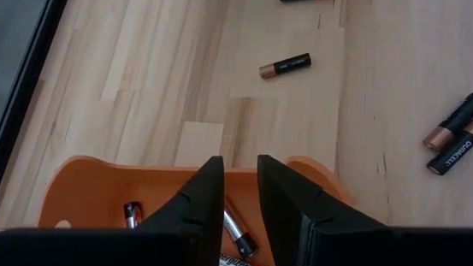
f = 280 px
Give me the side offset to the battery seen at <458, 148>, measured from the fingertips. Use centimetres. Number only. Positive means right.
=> 14.0
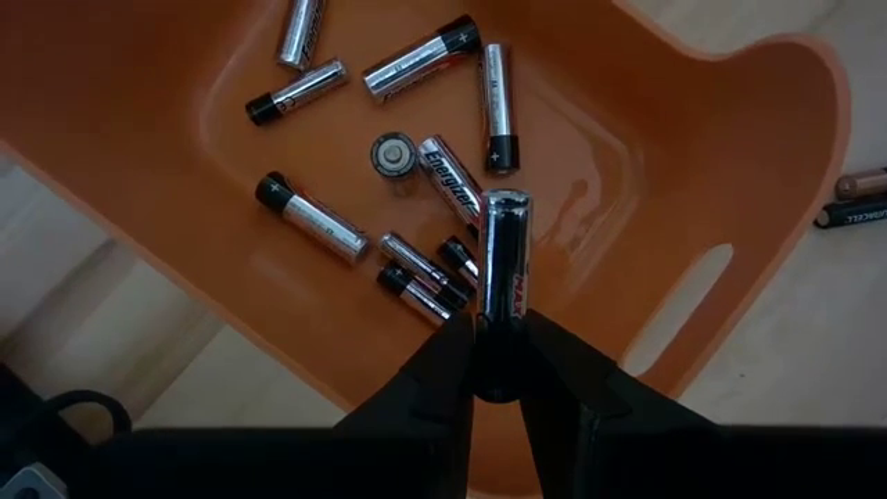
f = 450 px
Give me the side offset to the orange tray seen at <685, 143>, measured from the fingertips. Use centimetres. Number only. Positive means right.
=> 7.5
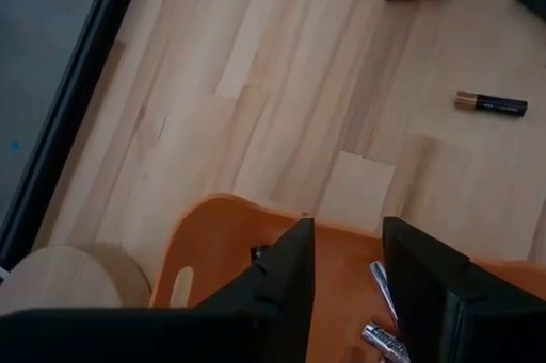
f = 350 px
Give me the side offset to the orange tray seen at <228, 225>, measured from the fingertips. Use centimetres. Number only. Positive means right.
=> -6.2
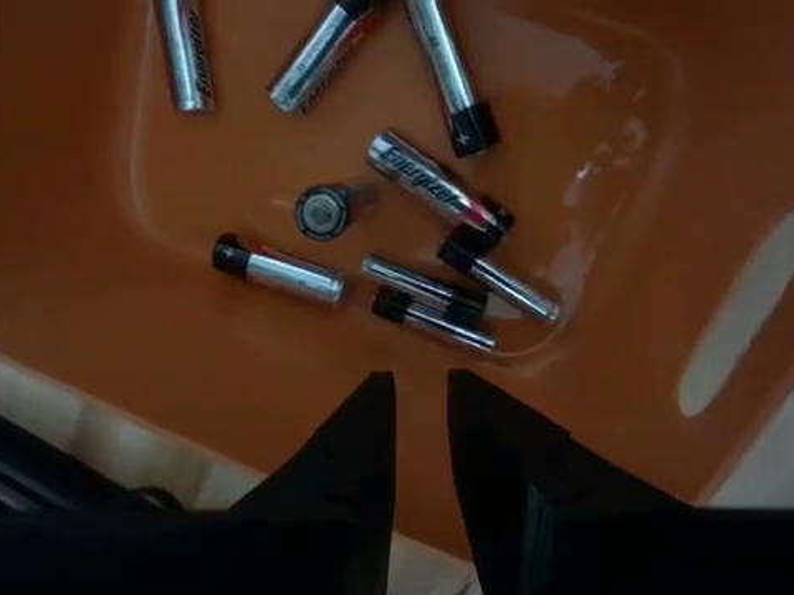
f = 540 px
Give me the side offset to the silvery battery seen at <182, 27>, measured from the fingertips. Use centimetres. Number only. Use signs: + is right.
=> -6.7
